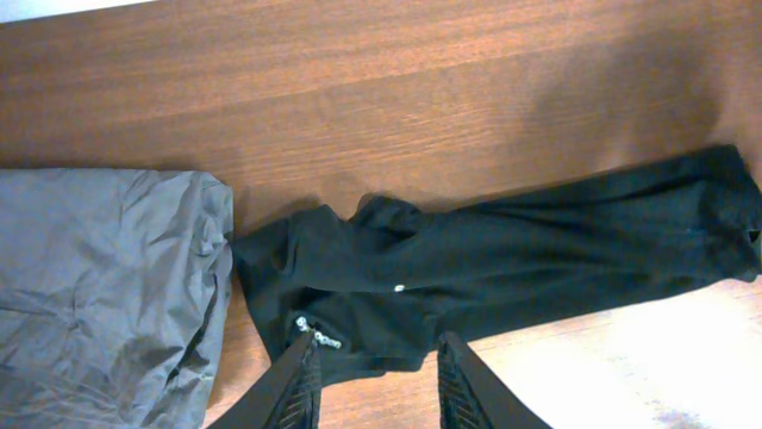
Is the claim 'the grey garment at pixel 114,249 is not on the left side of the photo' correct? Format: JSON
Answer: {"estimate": "no"}
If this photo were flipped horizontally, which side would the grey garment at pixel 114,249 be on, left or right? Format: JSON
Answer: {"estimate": "right"}
